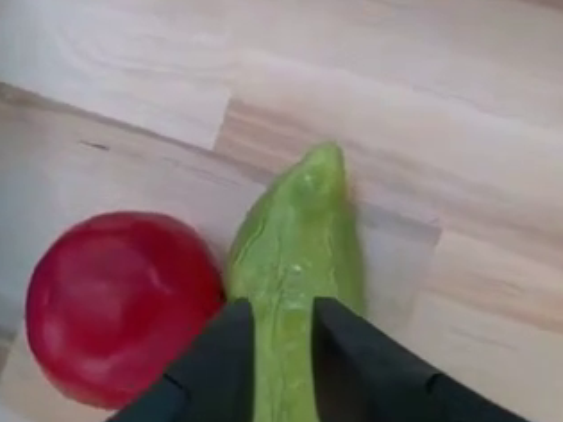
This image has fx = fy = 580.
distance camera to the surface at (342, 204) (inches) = 8
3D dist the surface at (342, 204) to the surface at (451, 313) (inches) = 2
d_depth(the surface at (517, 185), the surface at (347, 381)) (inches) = 5
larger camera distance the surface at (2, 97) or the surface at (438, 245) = surface at (2, 97)
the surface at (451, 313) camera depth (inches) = 8
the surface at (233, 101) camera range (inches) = 9
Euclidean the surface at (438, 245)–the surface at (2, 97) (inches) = 8
